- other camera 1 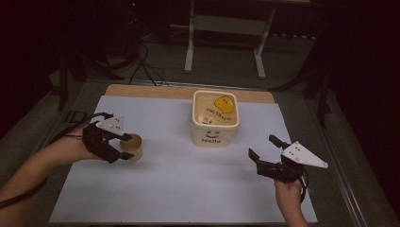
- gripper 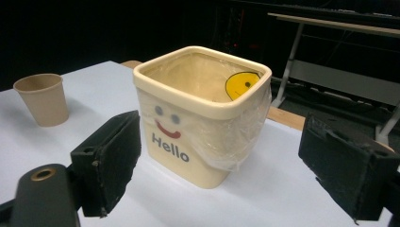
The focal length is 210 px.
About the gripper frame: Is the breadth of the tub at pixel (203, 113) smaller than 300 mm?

Yes

